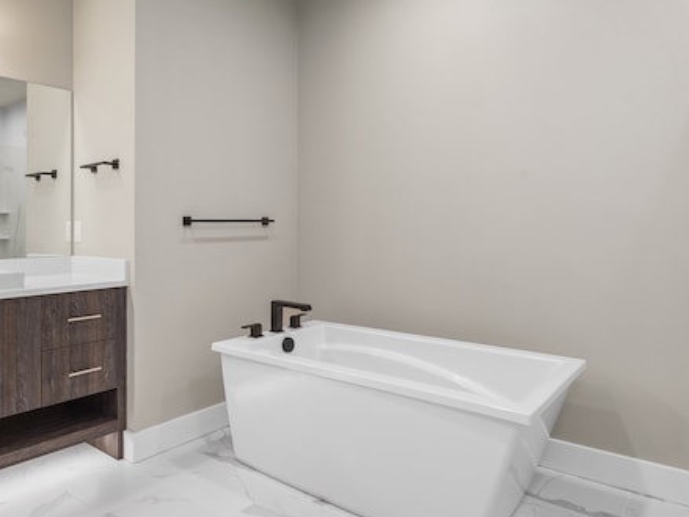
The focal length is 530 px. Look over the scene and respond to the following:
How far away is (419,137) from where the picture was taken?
3060 millimetres

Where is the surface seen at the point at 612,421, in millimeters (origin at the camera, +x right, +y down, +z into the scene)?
(1225, 752, 2477)

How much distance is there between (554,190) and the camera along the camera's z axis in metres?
2.62

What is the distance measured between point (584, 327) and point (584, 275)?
0.24 metres

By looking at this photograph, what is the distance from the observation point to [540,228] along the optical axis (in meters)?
2.66

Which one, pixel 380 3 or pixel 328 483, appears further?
pixel 380 3

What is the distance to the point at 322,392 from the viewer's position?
2.16 metres

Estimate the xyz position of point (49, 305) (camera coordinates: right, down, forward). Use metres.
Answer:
(-1.36, 0.22, 2.36)

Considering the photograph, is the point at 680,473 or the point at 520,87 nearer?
the point at 680,473

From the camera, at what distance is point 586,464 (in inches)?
99.4

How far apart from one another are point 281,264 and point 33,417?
1.69m

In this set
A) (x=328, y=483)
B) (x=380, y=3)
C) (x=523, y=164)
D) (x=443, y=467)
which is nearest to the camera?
(x=443, y=467)

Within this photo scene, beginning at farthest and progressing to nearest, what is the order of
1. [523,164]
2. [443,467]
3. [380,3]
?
[380,3], [523,164], [443,467]

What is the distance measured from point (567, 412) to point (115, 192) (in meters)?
2.52

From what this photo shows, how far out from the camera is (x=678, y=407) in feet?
7.65

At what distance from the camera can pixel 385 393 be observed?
197 cm

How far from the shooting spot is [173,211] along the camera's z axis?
282cm

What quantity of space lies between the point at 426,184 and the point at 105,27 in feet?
6.23

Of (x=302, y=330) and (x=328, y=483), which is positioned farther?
(x=302, y=330)

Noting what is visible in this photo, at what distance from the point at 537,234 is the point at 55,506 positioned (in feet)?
8.26

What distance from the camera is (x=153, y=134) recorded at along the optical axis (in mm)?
2718

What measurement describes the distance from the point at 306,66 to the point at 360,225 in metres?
1.16

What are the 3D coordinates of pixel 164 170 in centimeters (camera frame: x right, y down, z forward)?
(-95, -46, 277)
